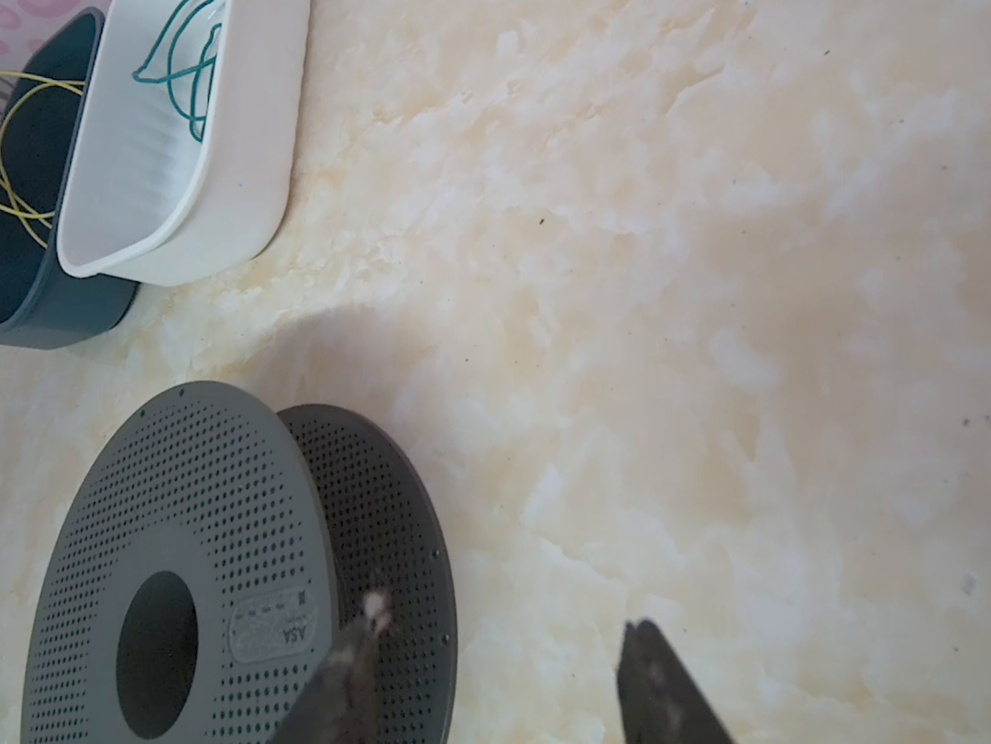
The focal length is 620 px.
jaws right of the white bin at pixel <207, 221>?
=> yes
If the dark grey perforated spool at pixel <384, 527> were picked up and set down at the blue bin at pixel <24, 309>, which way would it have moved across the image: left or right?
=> left
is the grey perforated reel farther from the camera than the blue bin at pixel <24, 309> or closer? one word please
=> closer
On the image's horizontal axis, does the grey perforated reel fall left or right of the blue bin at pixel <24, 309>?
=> right
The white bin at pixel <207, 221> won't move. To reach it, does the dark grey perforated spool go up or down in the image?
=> up
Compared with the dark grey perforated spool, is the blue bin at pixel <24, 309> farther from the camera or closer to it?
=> farther
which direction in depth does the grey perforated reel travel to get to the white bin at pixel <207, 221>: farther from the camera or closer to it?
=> farther
